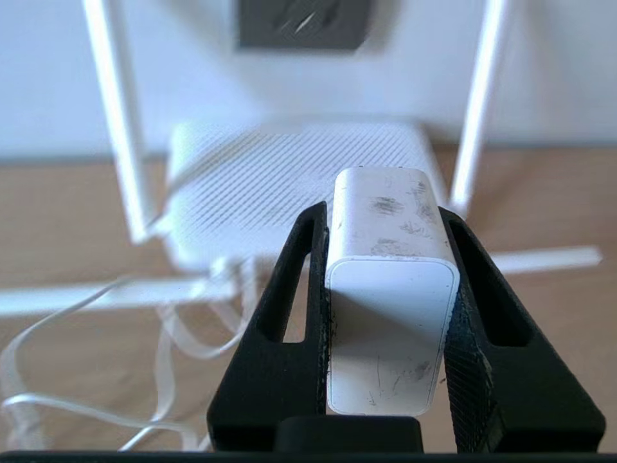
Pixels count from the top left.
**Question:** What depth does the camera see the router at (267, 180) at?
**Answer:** Maybe 340 millimeters.

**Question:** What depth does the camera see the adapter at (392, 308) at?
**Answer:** Maybe 93 millimeters.

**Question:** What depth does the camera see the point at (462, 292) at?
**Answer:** Maybe 87 millimeters.

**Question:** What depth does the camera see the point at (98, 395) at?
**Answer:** Maybe 275 millimeters.

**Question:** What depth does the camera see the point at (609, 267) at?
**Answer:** Maybe 345 millimeters.

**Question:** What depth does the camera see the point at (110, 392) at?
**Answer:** Maybe 276 millimeters.

